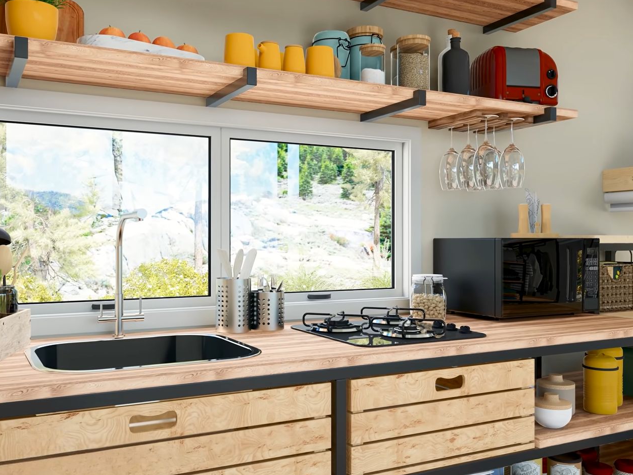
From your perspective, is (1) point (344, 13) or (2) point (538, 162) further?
(2) point (538, 162)

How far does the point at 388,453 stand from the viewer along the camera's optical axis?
5.90ft

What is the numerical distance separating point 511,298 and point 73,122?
180cm

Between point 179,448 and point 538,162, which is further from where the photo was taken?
point 538,162

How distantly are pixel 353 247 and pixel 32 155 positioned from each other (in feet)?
4.51

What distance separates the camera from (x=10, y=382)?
1.33 meters

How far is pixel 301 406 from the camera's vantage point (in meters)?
1.66

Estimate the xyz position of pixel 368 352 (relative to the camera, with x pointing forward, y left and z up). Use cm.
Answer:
(177, -15, -34)

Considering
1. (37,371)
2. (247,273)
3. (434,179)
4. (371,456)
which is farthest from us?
(434,179)

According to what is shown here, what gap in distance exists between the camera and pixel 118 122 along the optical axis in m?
2.15

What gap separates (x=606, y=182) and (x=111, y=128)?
8.58 feet

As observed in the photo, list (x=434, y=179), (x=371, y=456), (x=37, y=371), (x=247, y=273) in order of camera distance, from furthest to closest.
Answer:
(x=434, y=179) > (x=247, y=273) > (x=371, y=456) > (x=37, y=371)

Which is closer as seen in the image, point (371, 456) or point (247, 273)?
point (371, 456)

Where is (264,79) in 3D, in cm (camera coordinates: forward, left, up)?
(203, 18, 54)

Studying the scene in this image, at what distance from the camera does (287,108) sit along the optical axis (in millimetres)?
2452

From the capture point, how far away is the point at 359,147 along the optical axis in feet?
8.79

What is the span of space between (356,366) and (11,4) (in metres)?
1.43

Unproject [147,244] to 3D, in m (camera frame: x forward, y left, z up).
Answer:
(2.24, 0.65, -0.03)

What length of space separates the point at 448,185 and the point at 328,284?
668 millimetres

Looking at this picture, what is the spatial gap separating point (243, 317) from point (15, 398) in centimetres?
89

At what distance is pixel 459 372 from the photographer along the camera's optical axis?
194 cm

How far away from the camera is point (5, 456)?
1.29m

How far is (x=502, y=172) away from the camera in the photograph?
8.15 feet
